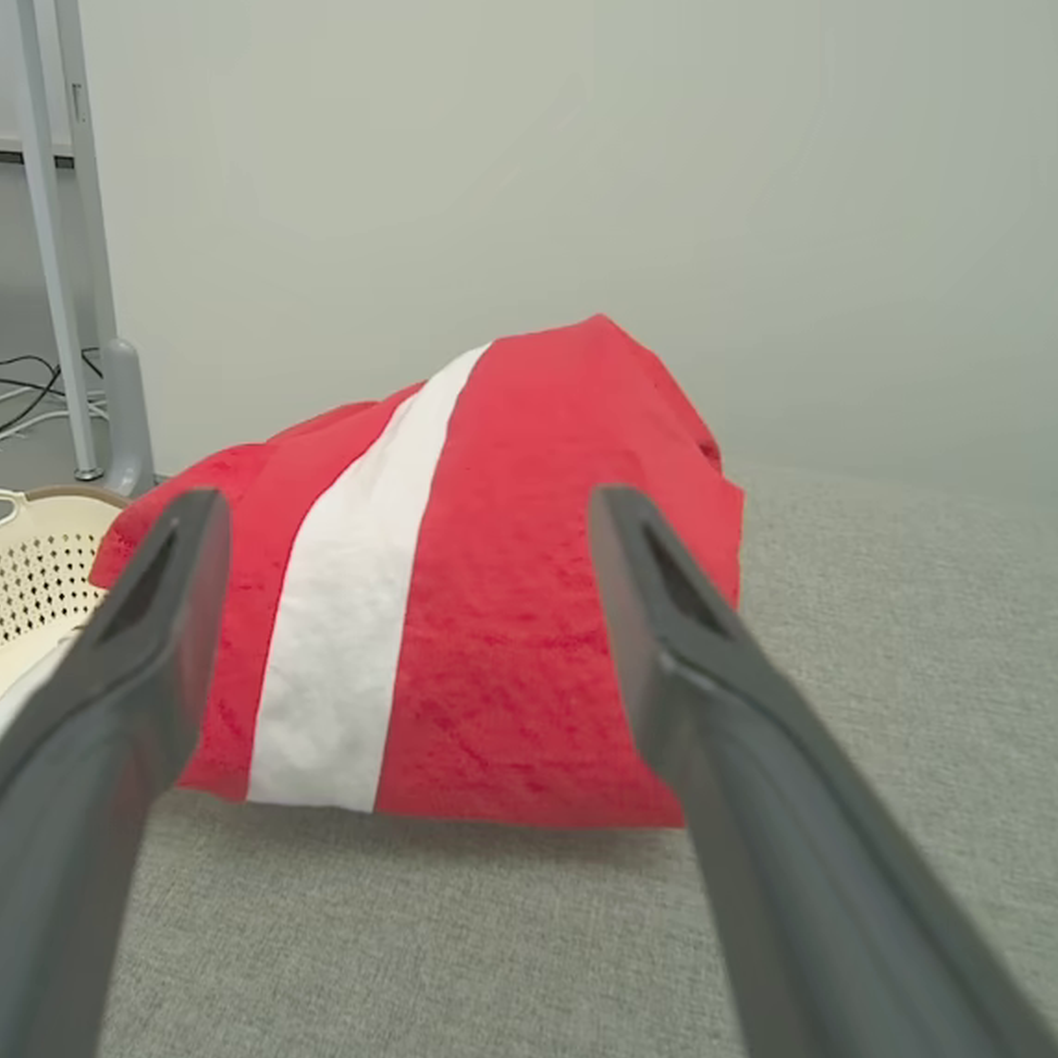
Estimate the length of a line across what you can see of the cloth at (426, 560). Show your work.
True size ≈ 14.2 cm
Edges: (363, 404), (533, 824)
Size in the image = √((533 − 363)² + (824 − 404)²) = 453 px
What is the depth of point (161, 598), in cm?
8.8
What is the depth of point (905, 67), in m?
0.670
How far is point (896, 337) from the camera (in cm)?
75.1
